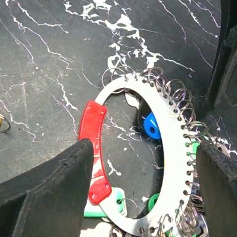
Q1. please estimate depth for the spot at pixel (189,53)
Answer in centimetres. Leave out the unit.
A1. 27.8

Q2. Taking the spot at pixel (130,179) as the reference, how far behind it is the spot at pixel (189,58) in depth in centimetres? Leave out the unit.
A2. 6.2

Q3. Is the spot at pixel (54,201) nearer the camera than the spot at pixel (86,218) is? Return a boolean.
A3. True

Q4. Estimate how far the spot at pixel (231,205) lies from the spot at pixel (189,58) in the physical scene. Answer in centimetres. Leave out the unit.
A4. 21.8

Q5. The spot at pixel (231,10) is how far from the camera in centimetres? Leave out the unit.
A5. 20.6

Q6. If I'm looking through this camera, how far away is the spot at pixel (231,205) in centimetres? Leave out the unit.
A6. 8.3

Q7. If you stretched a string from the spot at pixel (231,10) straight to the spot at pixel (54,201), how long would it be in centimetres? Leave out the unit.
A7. 19.9

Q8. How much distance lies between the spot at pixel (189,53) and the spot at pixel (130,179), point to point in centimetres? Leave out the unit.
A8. 15.0

